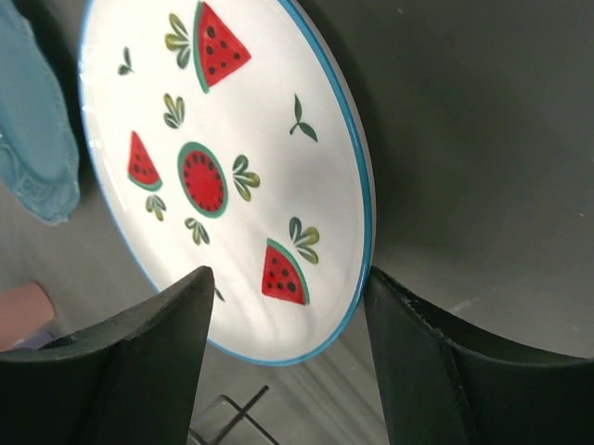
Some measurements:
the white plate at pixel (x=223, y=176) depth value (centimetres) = 18.8
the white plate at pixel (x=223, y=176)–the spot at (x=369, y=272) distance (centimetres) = 9.3
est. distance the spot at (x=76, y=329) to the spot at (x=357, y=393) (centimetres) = 44.5
